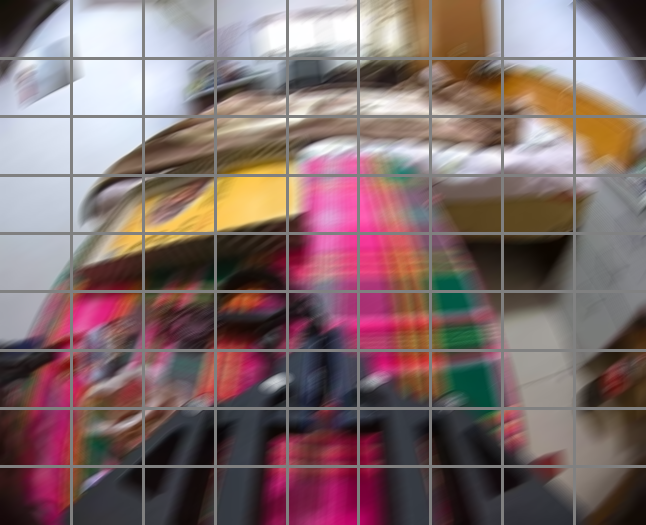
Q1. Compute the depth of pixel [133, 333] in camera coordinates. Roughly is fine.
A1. 0.17 metres

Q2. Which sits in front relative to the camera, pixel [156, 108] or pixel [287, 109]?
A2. pixel [287, 109]

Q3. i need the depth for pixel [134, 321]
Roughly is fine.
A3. 0.18 metres

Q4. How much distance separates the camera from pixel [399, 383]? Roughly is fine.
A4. 0.13 metres

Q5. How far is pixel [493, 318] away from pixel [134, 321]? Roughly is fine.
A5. 0.89 metres

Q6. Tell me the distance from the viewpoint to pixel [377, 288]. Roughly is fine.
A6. 0.19 metres

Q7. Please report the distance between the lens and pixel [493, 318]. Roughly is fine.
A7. 0.66 metres

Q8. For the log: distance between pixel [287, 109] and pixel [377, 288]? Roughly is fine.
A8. 1.03 metres

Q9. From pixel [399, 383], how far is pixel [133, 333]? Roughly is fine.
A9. 0.22 metres

